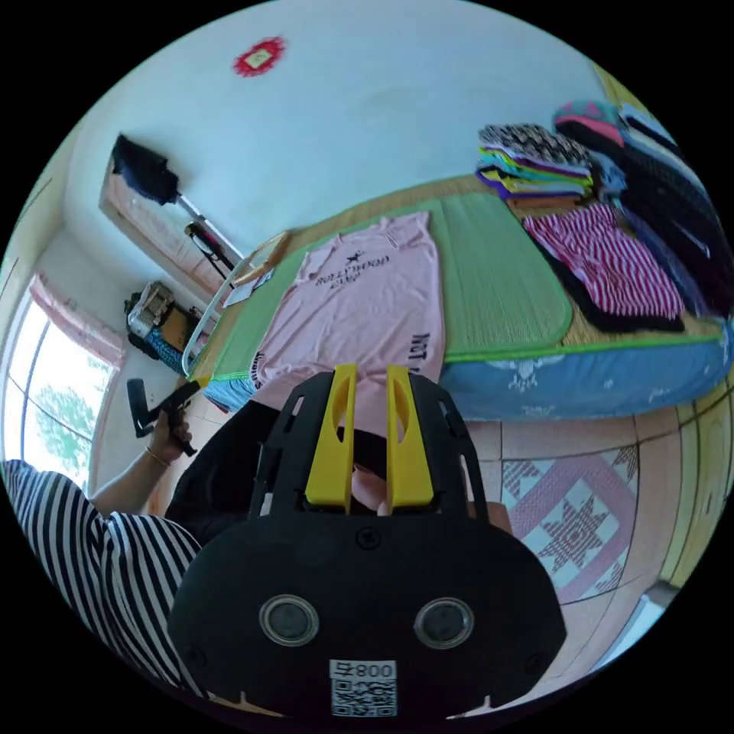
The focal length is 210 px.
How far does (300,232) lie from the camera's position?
4.143 ft

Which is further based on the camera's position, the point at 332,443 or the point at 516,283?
the point at 516,283

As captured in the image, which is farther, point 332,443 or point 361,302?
point 361,302

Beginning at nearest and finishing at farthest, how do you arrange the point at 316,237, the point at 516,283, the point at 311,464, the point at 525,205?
1. the point at 311,464
2. the point at 516,283
3. the point at 525,205
4. the point at 316,237

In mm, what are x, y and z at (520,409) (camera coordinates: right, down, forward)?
(390, 97, 476)

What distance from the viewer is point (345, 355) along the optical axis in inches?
21.12

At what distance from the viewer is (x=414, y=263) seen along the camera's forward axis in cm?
60.4

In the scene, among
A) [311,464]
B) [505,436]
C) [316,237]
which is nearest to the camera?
[311,464]

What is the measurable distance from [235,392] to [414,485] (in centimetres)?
100.9

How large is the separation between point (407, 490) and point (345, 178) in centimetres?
143.3

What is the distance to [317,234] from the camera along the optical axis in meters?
1.096

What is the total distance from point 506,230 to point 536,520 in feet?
3.558

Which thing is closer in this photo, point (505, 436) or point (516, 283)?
point (516, 283)

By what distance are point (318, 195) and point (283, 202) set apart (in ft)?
0.835

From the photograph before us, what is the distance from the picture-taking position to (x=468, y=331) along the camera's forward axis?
1.389 ft

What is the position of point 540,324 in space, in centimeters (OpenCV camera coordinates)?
(34.9, -9.8, 35.5)

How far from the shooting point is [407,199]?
869 mm

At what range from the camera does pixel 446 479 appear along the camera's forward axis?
0.063 metres

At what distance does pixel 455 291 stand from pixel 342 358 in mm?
327

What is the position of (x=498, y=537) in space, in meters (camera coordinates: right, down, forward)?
(0.035, 0.045, 0.042)

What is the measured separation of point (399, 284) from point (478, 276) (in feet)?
0.722

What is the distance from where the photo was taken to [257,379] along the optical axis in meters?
0.673

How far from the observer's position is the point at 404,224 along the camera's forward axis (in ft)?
2.460
